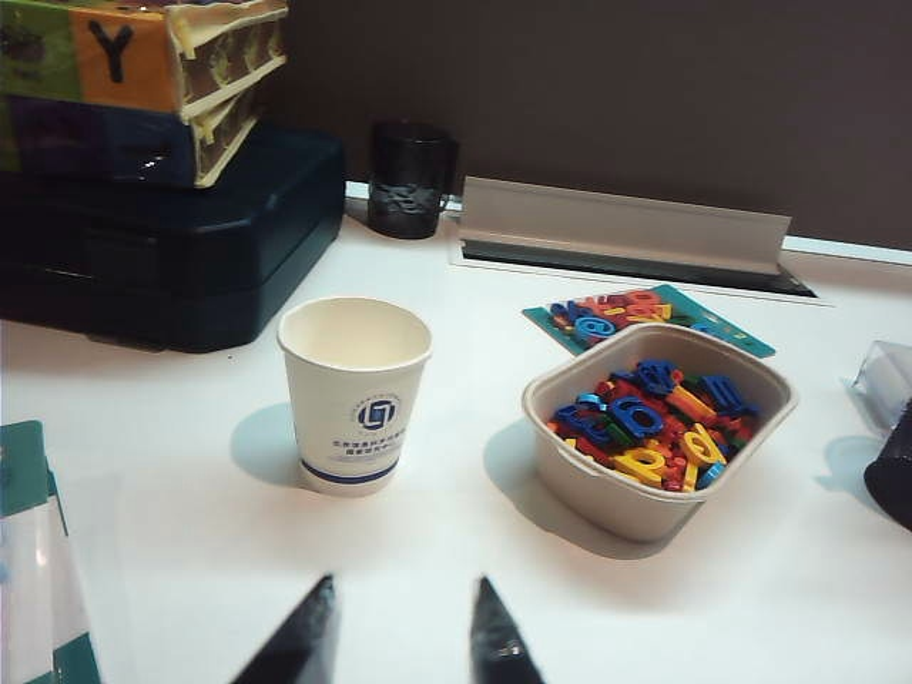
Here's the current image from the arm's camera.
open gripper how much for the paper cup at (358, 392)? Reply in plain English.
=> About 0.062 m across.
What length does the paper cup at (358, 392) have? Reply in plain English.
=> Looks like 0.101 m.
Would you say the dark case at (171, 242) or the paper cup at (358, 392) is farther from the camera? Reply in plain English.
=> The dark case is more distant.
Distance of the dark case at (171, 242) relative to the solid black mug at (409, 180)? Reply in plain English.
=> Somewhere around 0.287 m.
